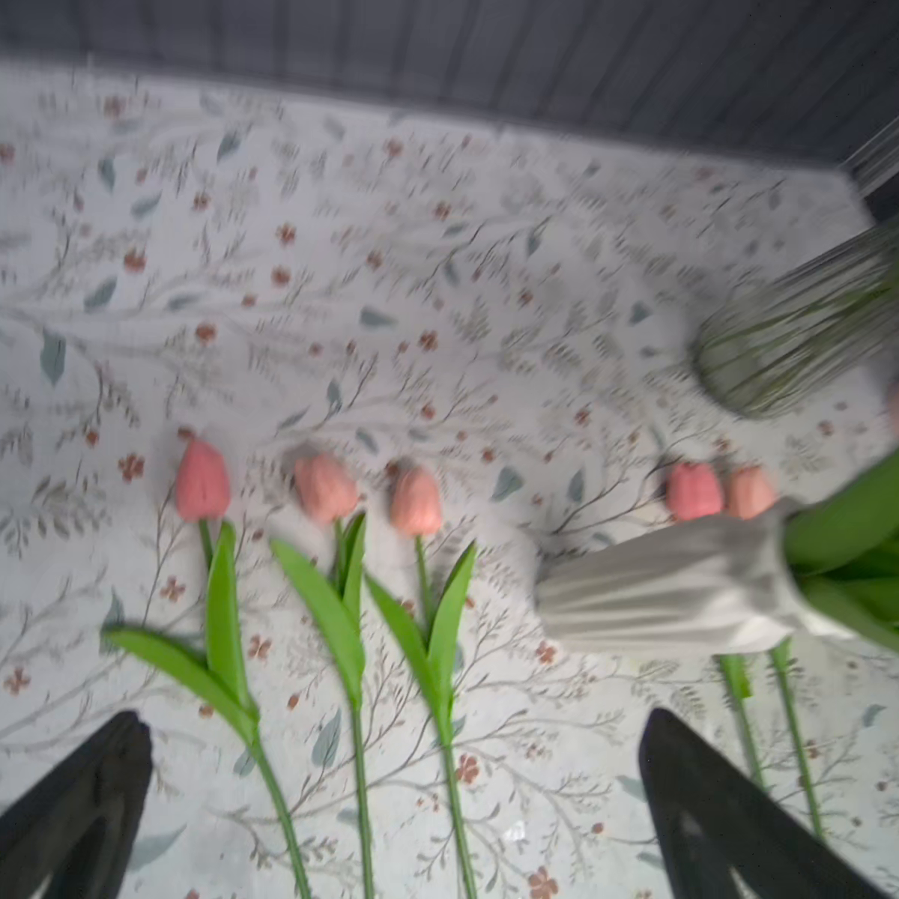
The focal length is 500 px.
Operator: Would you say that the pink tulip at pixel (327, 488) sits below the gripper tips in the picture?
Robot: No.
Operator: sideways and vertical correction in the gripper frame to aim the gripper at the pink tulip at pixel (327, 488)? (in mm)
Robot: It's 39 mm to the left and 77 mm down in the gripper's frame.
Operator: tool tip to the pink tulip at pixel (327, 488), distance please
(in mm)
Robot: Looks like 228 mm.
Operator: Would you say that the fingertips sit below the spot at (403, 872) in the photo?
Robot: No.
